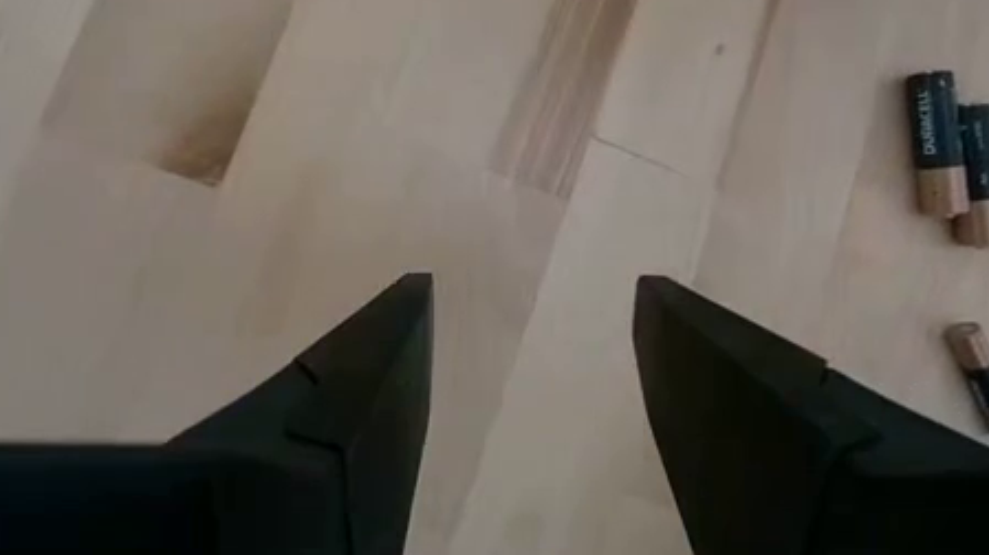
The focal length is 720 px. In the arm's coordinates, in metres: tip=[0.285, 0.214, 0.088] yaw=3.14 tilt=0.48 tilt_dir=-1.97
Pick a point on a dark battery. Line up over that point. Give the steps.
Dark battery: pixel (939, 166)
Spot straight below the gripper: (441, 266)
Offset right in the picture ~ 0.167 m
Offset up in the picture ~ 0.031 m
Picture right, in the arm's axes = (cos(yaw), sin(yaw)) = (cos(3.14), sin(3.14)) = (-1.000, 0.002)
Picture up, in the arm's axes = (-sin(yaw), cos(yaw)) = (-0.002, -1.000)
Move = offset right * picture right + offset up * picture up = 0.167 * (-1.000, 0.002) + 0.031 * (-0.002, -1.000) = (-0.167, -0.031) m
Goal = tip + move = (0.285, 0.214) + (-0.167, -0.031) = (0.118, 0.183) m
Length of the move = sqrt((-0.167)**2 + (-0.031)**2) = 0.170 m
Lined up before the move (within 0.02 m)? 0.170 >= 0.02, so no
